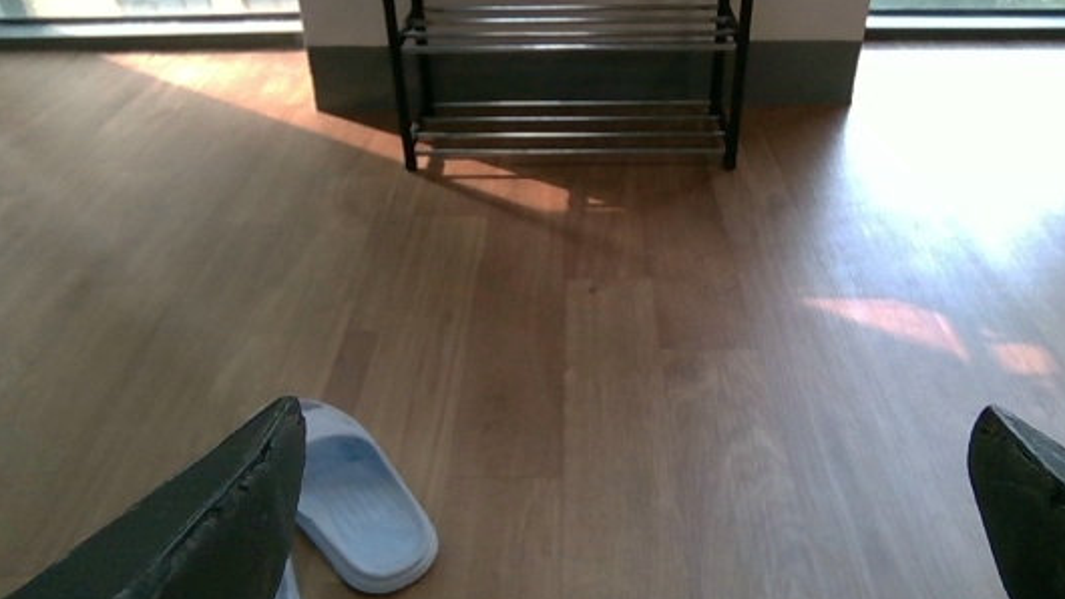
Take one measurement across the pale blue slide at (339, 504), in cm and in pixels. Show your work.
Physical size ≈ 8.6 cm
Opposite edges: (306, 530), (392, 465)
Size in the image = √((392 − 306)² + (530 − 465)²) = 108 px
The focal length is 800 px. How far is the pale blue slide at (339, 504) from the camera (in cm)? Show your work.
Distance from the camera = focal length × physical size ÷ size in the image = 800 × 8.6 ÷ 108 = 63.7 cm
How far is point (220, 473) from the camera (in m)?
0.081
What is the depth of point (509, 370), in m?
0.845
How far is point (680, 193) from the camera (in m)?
1.175
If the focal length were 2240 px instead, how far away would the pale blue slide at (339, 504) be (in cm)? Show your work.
Distance from the camera = focal length × physical size ÷ size in the image = 2240 × 8.6 ÷ 108 = 178.4 cm
